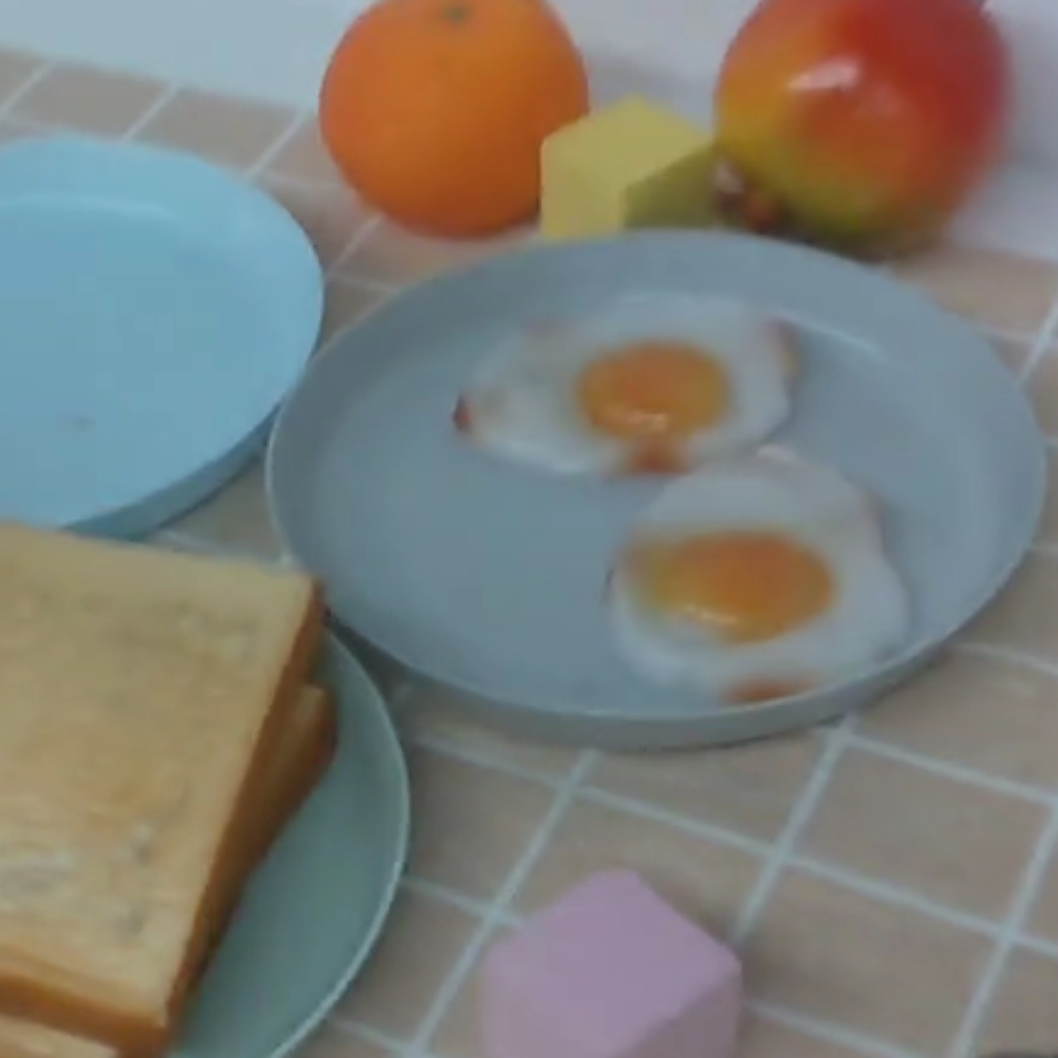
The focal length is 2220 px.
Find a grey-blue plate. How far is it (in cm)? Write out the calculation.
Location: (461, 544)
Edge pixels: (268, 491), (1044, 491)
Apparent size = 1044 - 268 = 776 px
Actual size ≈ 18.6 cm
Depth = focal length · actual size / apparent size = 2220 · 18.6 / 776 = 53.2 cm
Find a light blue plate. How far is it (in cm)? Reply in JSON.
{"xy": [6, 336], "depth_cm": 63.3}
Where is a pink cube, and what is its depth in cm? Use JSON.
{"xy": [603, 980], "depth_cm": 41.5}
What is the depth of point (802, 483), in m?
0.546
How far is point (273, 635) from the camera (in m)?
0.468
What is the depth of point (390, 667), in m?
0.514
